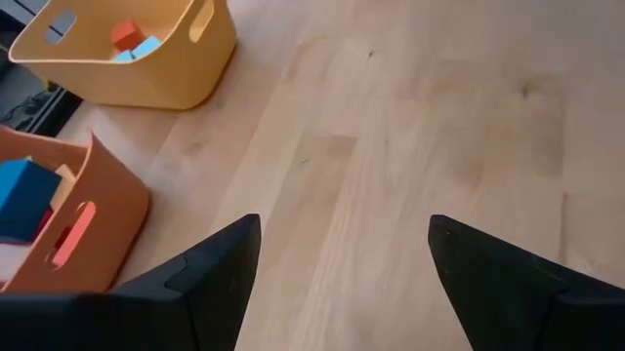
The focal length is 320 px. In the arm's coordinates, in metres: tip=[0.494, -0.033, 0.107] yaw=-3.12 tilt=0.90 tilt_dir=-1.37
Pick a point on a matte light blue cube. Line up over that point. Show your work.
Matte light blue cube: pixel (29, 181)
Going straight down, the gripper lands at: (369, 292)
Offset right in the picture ≈ -0.260 m
Offset up in the picture ≈ 0.087 m
Picture right, in the arm's axes = (cos(yaw), sin(yaw)) = (cos(-3.12), sin(-3.12)) = (-1.000, -0.022)
Picture up, in the arm's axes = (-sin(yaw), cos(yaw)) = (0.022, -1.000)
Move = offset right · picture right + offset up · picture up = -0.260 · (-1.000, -0.022) + 0.087 · (0.022, -1.000) = (0.262, -0.081) m
Goal = tip + move = (0.494, -0.033) + (0.262, -0.081) = (0.756, -0.114) m
Length of the move = √(0.262² + (-0.081)²) = 0.274 m
Lined up already (within 0.02 m)? 0.274 ≥ 0.02, so no
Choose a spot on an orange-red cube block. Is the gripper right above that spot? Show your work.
Orange-red cube block: pixel (127, 35)
Going straight down, the gripper lands at: (369, 292)
Offset right in the picture ≈ -0.248 m
Offset up in the picture ≈ 0.285 m
Picture right, in the arm's axes = (cos(yaw), sin(yaw)) = (cos(-3.12), sin(-3.12)) = (-1.000, -0.022)
Picture up, in the arm's axes = (-sin(yaw), cos(yaw)) = (0.022, -1.000)
Move = offset right · picture right + offset up · picture up = -0.248 · (-1.000, -0.022) + 0.285 · (0.022, -1.000) = (0.254, -0.280) m
Goal = tip + move = (0.494, -0.033) + (0.254, -0.280) = (0.748, -0.313) m
Length of the move = √(0.254² + (-0.280)²) = 0.378 m
Lined up (within 0.02 m)? 0.378 ≥ 0.02, so no
